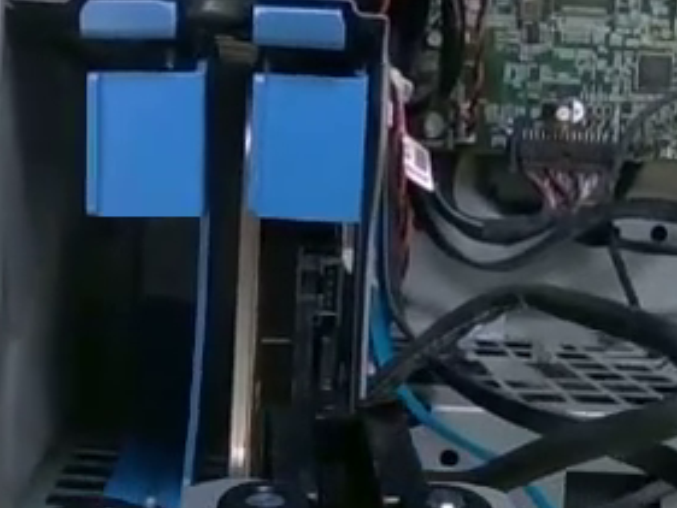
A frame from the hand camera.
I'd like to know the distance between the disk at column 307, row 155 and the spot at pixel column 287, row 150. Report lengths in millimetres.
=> About 4 millimetres, straight-line.
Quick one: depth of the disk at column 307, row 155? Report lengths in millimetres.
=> The disk at column 307, row 155 sits about 171 millimetres away.
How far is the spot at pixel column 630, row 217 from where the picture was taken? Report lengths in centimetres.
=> Around 31.9 centimetres.
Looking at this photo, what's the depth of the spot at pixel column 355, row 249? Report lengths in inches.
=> Around 7.1 inches.
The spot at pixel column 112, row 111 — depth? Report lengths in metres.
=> It's roughly 0.167 metres from the lens.
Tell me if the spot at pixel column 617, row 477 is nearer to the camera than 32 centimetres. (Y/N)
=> Y
